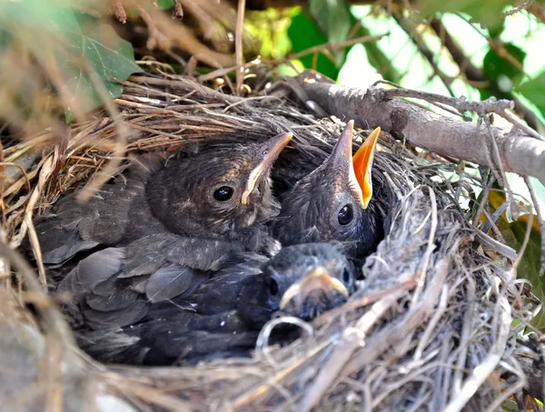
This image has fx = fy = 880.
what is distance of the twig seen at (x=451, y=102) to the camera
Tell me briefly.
The camera is 349 mm from the twig seen at (x=451, y=102).

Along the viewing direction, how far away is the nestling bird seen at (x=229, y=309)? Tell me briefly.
363 mm.

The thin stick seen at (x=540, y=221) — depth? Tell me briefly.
340 mm or so.

